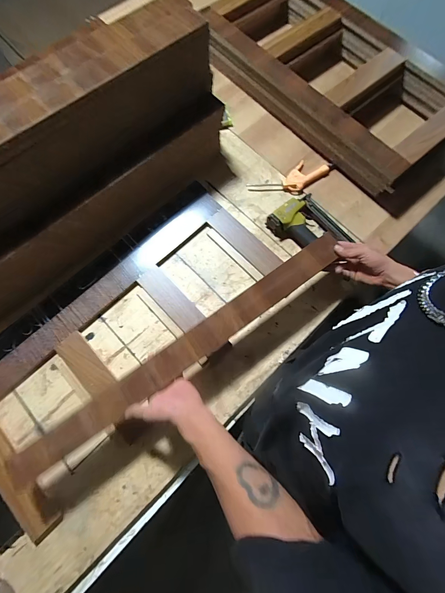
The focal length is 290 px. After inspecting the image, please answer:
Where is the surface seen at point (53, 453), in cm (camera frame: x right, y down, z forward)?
(-29.0, 26.7, 50.5)

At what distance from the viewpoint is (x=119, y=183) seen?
0.608m

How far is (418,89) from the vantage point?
794 mm

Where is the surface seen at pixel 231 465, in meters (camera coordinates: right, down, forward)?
(0.012, 0.227, 0.406)

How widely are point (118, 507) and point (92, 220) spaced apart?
1.948ft

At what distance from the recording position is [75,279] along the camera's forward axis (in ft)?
2.295

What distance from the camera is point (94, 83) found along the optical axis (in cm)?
48.6

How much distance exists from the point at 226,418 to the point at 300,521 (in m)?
0.295

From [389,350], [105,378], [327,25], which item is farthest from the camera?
[327,25]

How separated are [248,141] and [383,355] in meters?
0.803

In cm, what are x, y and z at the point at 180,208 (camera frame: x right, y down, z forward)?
(-11.3, -23.5, 75.7)

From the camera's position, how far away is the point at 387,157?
710 mm

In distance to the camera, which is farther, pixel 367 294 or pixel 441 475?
pixel 367 294

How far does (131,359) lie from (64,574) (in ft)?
1.300

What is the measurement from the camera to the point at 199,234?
2.464ft

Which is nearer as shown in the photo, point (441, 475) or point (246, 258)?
point (441, 475)

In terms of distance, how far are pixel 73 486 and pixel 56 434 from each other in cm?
15.2

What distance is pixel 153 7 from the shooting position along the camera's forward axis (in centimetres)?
53.9

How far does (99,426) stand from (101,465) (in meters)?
0.133

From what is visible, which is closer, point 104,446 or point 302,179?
point 104,446

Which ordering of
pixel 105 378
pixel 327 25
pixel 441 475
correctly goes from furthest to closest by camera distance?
1. pixel 327 25
2. pixel 105 378
3. pixel 441 475

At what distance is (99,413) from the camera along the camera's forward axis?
0.525 m

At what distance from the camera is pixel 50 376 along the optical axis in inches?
25.60
